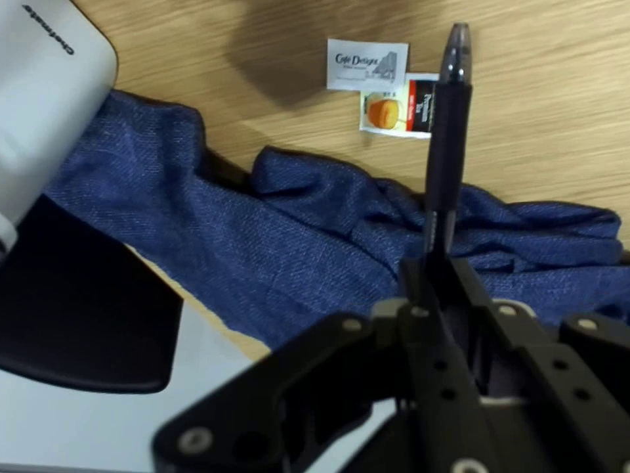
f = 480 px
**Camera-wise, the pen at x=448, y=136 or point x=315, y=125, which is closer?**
pen at x=448, y=136

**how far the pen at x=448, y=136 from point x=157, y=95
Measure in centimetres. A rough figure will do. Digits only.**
33

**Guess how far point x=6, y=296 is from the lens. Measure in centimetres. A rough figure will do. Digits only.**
81

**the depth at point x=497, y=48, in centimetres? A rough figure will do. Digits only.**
32

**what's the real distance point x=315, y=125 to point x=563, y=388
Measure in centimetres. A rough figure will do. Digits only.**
34

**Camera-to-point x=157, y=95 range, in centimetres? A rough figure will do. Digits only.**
41

